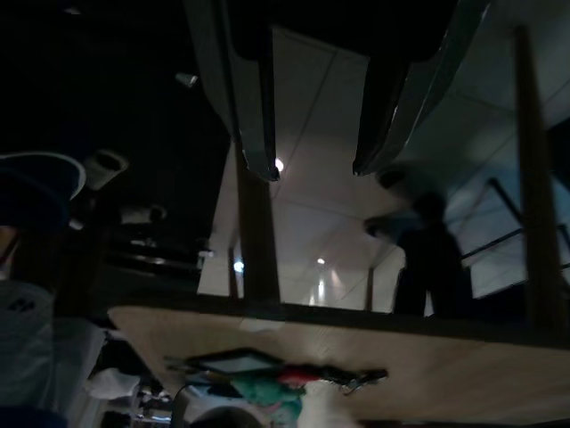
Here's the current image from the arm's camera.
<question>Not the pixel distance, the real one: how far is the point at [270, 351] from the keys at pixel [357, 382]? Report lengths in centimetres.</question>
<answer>15 centimetres</answer>
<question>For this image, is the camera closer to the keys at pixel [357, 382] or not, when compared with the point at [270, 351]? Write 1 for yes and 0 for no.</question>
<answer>0</answer>
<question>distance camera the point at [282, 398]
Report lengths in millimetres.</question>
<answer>473 millimetres</answer>
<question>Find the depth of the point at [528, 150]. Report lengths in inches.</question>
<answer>26 inches</answer>
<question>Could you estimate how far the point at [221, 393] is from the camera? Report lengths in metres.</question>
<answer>0.54 metres</answer>
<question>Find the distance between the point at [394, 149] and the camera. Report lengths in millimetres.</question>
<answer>88 millimetres</answer>
